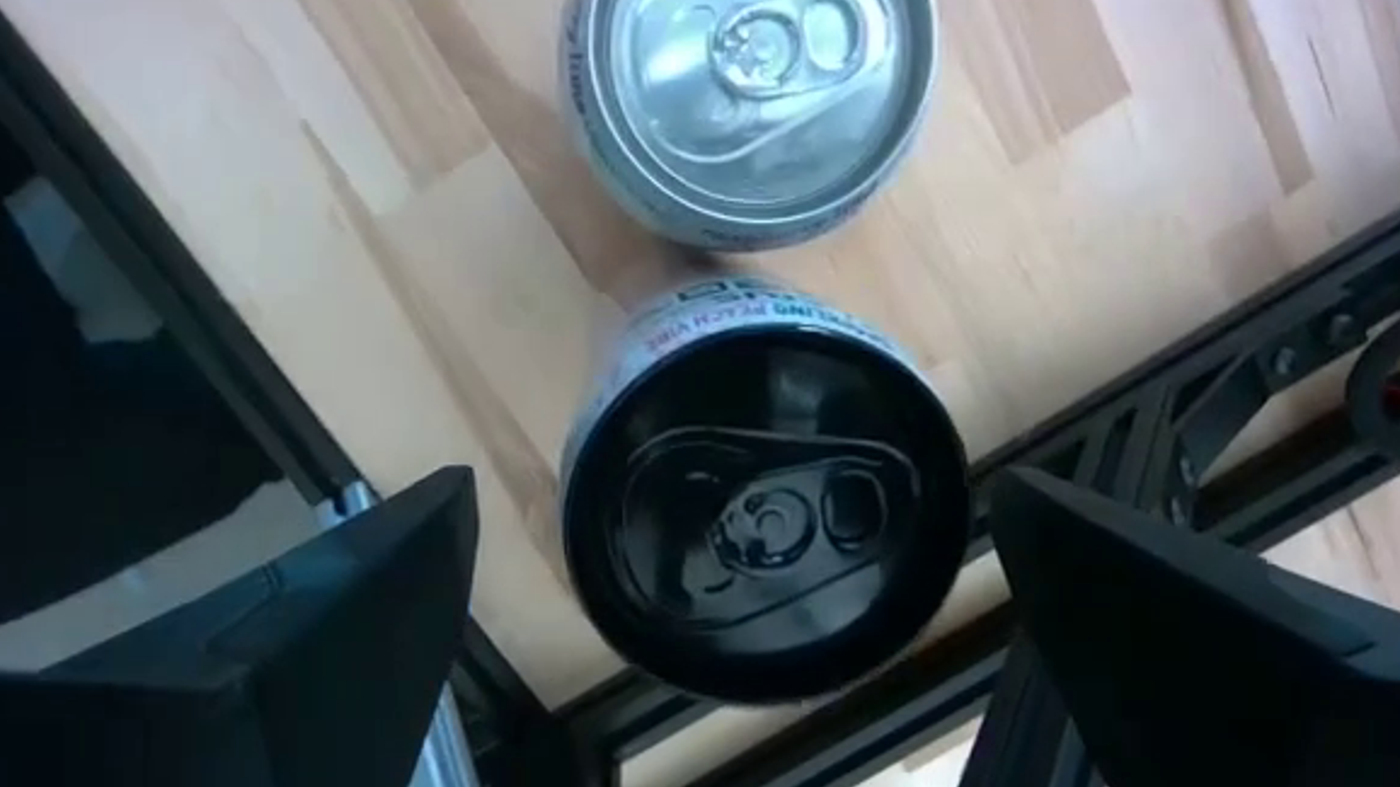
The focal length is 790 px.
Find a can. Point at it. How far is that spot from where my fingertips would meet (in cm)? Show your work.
Where the fingertips would meet: at (757, 513), depth: about 10.9 cm
Can: at (747, 52), depth: about 12.5 cm
Ahead = object depth - fingertip depth = 12.5 - 10.9 = 1.6 cm
Right of the fingertips: about 0.0 cm
Down from the fingertips: about -7.0 cm
Distance = sqrt(ahead^2 + right^2 + down^2) = sqrt(1.6^2 + 0.0^2 + (-7.0)^2) = 7.2 cm
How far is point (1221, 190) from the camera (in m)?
0.26
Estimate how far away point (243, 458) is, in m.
0.27
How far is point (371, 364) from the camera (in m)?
0.26
